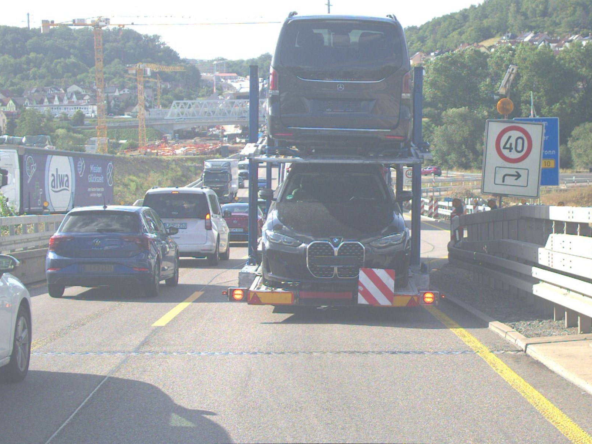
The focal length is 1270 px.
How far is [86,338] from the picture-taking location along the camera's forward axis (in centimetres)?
1355

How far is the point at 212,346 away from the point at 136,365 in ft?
5.56

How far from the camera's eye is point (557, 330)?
44.9 feet

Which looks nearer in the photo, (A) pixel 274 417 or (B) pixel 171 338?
(A) pixel 274 417

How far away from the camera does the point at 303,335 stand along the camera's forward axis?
563 inches

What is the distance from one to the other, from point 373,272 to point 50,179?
48.7 m

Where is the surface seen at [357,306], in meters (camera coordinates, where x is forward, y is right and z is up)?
(15.09, 0.73, -0.99)

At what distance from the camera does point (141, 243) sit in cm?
1930

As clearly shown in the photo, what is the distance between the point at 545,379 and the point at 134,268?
31.9ft

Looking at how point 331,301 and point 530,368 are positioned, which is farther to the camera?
point 331,301

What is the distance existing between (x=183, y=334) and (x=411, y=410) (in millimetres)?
5536

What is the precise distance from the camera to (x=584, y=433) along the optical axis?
8204mm

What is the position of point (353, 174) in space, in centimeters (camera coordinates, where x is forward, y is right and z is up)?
(1672, 76, 63)

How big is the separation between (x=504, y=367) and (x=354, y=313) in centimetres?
576

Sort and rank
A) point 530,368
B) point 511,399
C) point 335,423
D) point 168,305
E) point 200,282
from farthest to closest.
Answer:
point 200,282 → point 168,305 → point 530,368 → point 511,399 → point 335,423

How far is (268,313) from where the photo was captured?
55.1 ft

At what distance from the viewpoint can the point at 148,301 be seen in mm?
19063

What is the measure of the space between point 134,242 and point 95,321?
3664 millimetres

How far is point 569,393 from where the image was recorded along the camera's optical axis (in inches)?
383

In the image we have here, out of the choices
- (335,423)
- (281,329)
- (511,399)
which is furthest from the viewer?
(281,329)

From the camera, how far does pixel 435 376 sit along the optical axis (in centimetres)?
1078

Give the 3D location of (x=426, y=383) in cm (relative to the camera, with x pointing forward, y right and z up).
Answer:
(1031, 106, -131)

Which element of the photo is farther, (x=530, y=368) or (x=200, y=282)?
(x=200, y=282)
